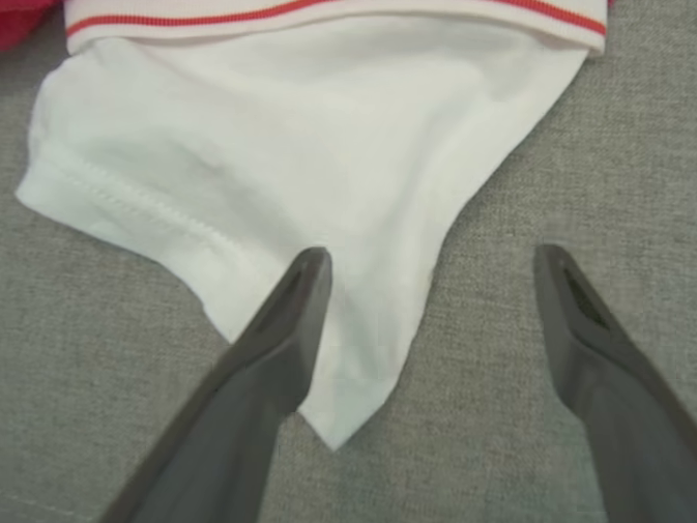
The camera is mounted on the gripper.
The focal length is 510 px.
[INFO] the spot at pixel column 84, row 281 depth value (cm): 16
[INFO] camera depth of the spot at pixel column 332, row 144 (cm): 13
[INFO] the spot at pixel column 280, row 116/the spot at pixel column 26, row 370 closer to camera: spot at pixel column 280, row 116
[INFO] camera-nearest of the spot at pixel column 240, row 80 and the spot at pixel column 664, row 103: spot at pixel column 664, row 103
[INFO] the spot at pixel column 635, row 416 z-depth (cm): 7
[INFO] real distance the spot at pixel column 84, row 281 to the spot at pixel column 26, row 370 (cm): 3
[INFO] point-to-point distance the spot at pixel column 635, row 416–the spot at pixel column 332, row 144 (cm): 9
